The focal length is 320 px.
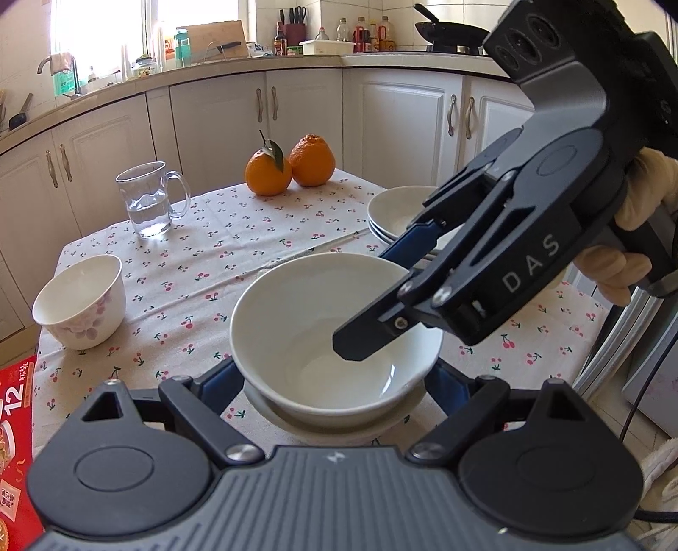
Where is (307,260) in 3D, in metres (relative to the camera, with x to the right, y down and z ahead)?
(-0.017, -0.015, 0.191)

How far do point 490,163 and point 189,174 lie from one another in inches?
46.30

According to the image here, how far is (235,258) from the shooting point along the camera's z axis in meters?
0.36

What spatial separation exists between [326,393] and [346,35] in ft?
5.62

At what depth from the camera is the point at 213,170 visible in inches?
43.98

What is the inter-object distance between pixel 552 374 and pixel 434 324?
0.655 feet

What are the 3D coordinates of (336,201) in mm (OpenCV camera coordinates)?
(0, -134, 491)

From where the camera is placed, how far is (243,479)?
0.160ft

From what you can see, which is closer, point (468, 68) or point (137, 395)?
point (137, 395)

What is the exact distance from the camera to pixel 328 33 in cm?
121.9

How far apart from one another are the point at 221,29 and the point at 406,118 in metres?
1.06

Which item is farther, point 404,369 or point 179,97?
point 179,97

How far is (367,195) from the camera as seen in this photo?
0.51 metres

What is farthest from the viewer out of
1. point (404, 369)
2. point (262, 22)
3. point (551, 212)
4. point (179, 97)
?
point (262, 22)

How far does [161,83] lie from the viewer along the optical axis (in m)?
0.79

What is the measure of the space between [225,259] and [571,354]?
379 mm

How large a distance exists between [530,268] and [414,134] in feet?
3.76

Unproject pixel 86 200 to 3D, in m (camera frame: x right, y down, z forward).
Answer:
(-0.898, -0.306, 0.842)

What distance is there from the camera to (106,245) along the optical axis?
390 mm

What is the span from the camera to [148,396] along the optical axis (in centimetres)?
8.5

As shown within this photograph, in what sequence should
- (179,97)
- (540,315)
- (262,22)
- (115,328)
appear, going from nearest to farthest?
(115,328)
(540,315)
(179,97)
(262,22)

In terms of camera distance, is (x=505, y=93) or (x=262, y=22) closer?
(x=505, y=93)

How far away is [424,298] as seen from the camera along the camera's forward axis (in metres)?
0.10
